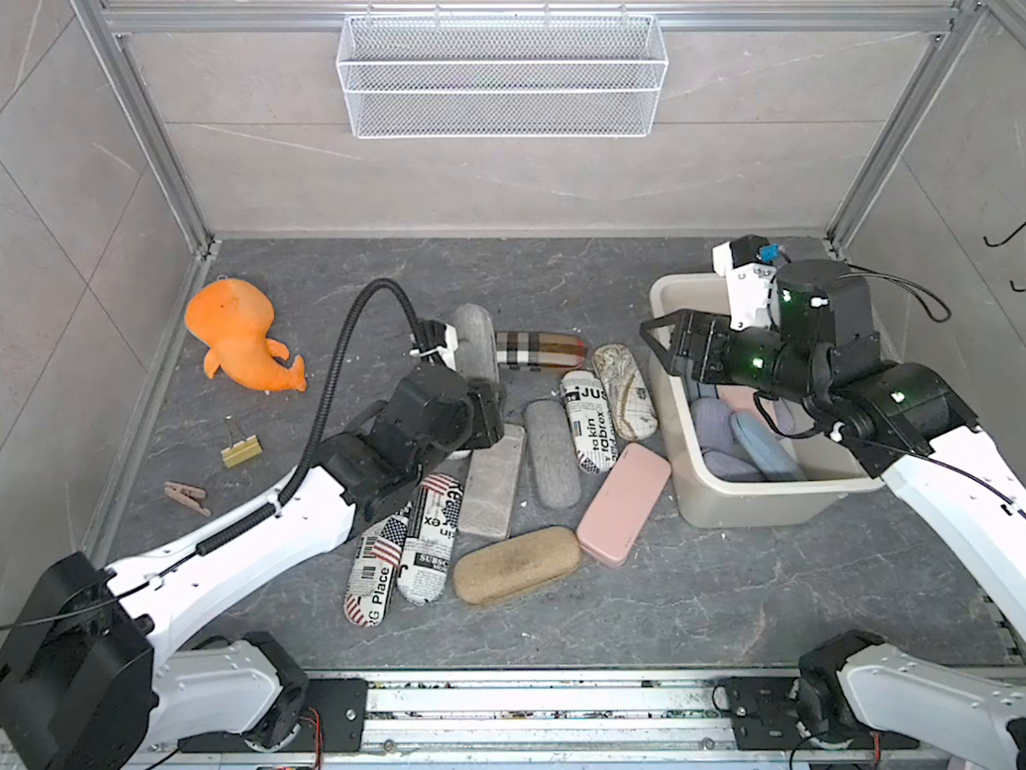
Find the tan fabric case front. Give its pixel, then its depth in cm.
(479, 572), 82.5 cm
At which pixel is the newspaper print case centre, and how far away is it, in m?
(597, 444), 0.933 m
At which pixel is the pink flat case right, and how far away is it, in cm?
(629, 490), 90.2 cm
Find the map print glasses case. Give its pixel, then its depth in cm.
(633, 407), 97.0 cm
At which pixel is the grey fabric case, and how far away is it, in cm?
(556, 472), 90.4 cm
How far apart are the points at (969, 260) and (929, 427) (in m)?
0.623
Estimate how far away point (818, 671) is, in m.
0.670
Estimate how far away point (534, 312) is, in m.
1.123
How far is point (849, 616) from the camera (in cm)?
82.3
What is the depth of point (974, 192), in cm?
95.4
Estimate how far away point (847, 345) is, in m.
0.532
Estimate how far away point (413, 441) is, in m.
0.608
